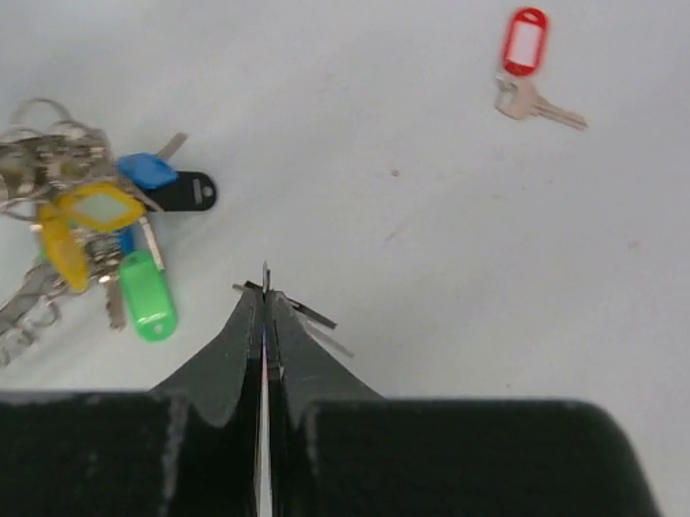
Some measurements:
Query: Compared to the red-tagged key @ column 527, row 24, is the black tag @ column 192, row 193 down or up on screen?
Result: Down
Query: In this photo, which way must the red-tagged key @ column 527, row 24 travel vertically to reach the blue tag @ column 144, row 168: up or down?
Result: Down
Query: In the picture, would the blue tag @ column 144, row 168 be moved right or left to get to the red-tagged key @ column 527, row 24?
Result: Right
Query: Hey, can you tell me if the red-tagged key @ column 527, row 24 is wider than 3.3cm? True or false?
Result: False
Query: In the picture, is the black tag @ column 192, row 193 further left or further right than the silver key @ column 519, row 101?
Result: Left
Query: Considering only the vertical axis of the image, is the black tag @ column 192, row 193 down or up from the silver key @ column 519, row 101?
Result: Down
